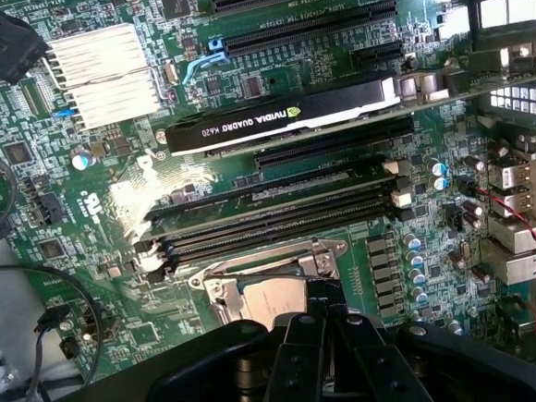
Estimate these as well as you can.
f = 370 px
Taking horizontal pixel position as a number rising toward the right, does the heatsink score higher than the socket?

no

If the frame were rotated by one half-turn, where would the heatsink sit relative to the socket, left or right?

right

Does a band rising from the image's bottom edge touch the graphics card seen at <278, 118> before it touches the socket?

no

